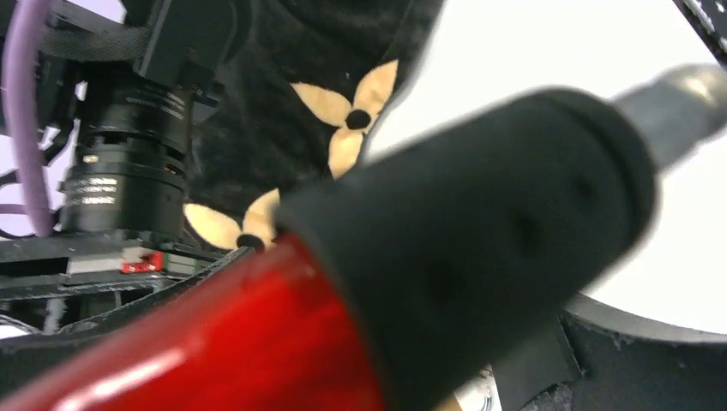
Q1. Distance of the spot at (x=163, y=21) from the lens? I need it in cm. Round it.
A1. About 17 centimeters.

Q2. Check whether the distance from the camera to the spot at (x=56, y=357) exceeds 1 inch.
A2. yes

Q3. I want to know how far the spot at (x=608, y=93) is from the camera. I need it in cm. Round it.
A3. Roughly 28 centimeters.

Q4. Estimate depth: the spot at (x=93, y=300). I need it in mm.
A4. Looks like 164 millimeters.

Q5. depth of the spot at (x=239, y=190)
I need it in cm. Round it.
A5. It's roughly 43 centimeters from the lens.

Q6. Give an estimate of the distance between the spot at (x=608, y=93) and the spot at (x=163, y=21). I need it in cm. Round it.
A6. Looks like 30 centimeters.

